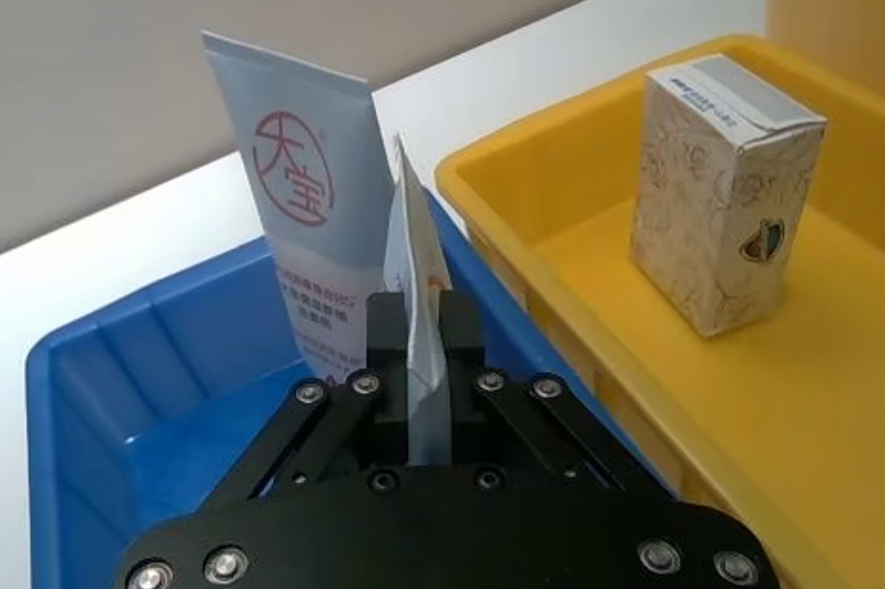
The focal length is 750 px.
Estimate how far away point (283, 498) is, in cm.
11.3
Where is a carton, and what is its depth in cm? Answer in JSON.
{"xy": [724, 194], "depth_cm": 26.4}
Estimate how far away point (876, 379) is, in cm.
28.2
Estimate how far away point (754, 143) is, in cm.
25.0
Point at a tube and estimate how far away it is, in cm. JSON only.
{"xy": [312, 276], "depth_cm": 23.7}
